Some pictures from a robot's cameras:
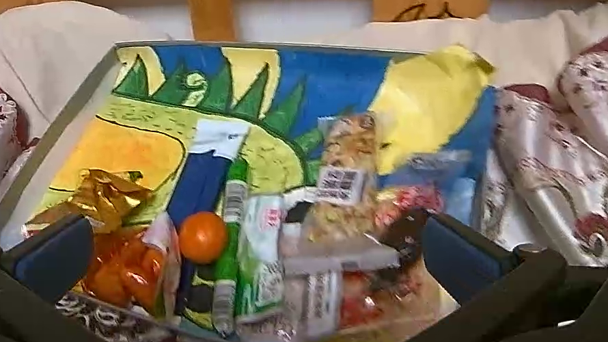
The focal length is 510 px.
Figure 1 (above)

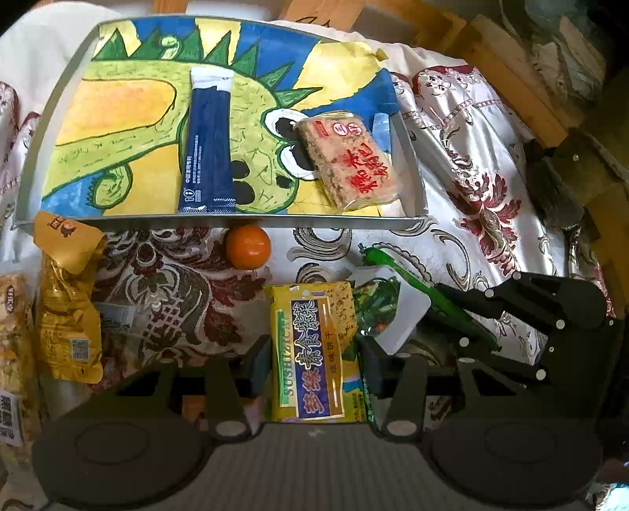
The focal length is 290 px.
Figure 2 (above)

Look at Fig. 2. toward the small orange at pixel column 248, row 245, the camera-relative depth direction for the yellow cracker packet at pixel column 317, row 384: farther
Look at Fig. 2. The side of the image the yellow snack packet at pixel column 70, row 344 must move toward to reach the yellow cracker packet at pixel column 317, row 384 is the right.
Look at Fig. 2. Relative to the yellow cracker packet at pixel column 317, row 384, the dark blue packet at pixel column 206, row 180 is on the left in the image.
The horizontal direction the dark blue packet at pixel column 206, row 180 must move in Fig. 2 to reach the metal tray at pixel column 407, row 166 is right.
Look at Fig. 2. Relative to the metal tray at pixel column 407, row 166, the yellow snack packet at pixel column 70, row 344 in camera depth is closer.
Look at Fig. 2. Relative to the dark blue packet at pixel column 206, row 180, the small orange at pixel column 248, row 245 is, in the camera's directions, 3.7 cm to the right, 5.3 cm down and 0.6 cm back.
